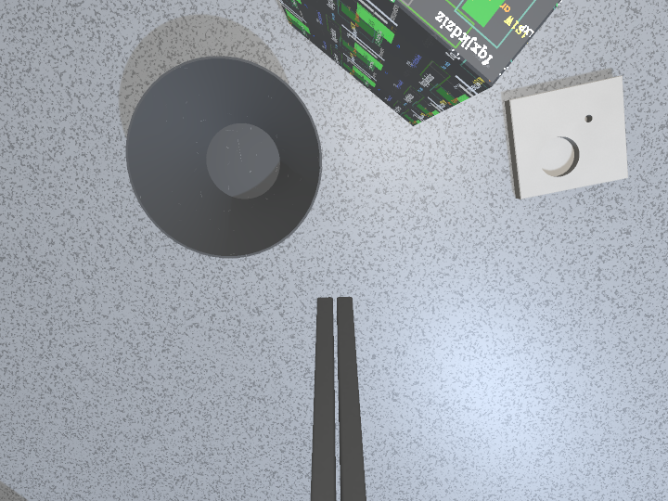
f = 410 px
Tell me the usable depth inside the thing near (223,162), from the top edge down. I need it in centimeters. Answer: 5
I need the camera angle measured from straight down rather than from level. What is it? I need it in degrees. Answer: 13
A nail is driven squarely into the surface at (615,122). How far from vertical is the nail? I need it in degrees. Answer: 0
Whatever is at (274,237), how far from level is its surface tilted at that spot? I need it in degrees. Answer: 57
